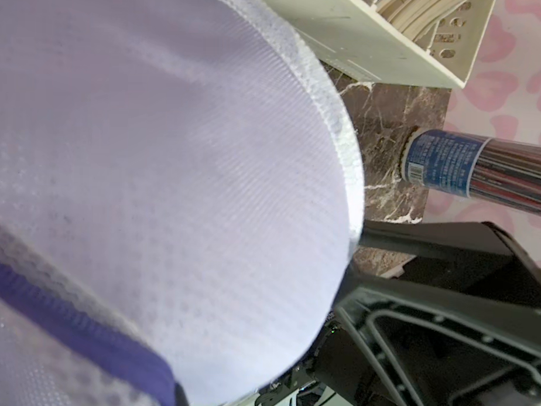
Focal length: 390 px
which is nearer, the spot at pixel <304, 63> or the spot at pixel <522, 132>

the spot at pixel <304, 63>

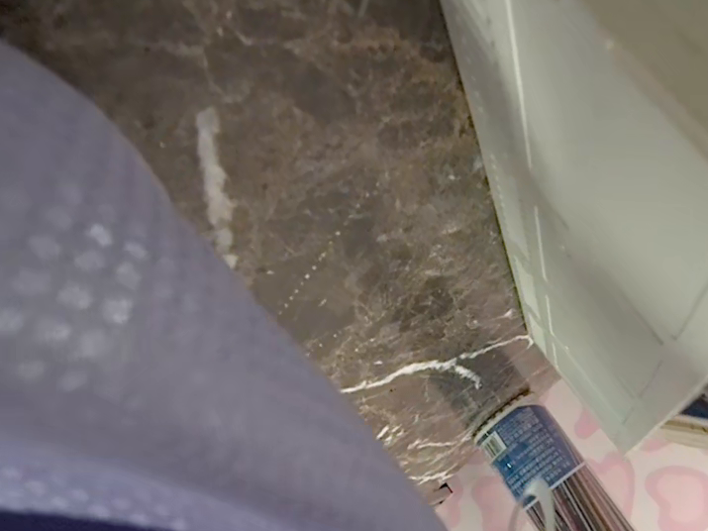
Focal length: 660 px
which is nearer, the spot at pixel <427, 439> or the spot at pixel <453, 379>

the spot at pixel <453, 379>

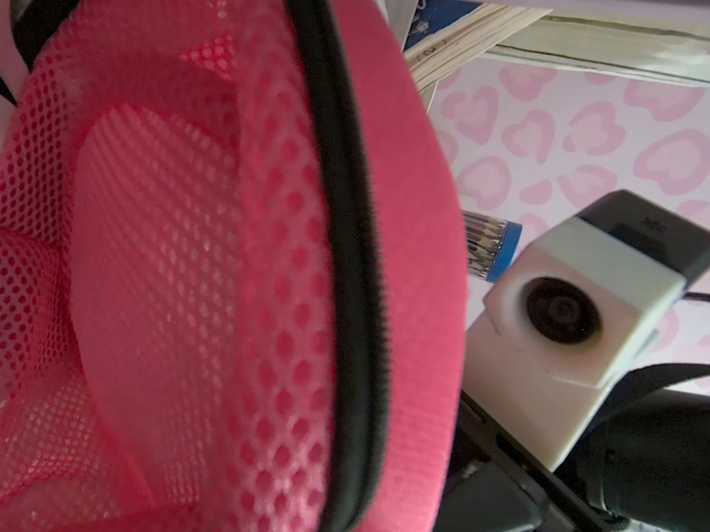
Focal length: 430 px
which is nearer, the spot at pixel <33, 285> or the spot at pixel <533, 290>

the spot at pixel <33, 285>

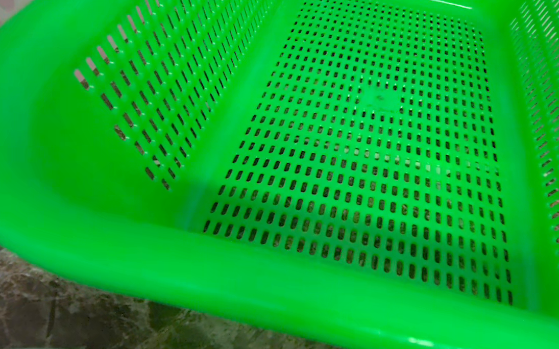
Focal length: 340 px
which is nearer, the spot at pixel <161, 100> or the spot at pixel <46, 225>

the spot at pixel <46, 225>

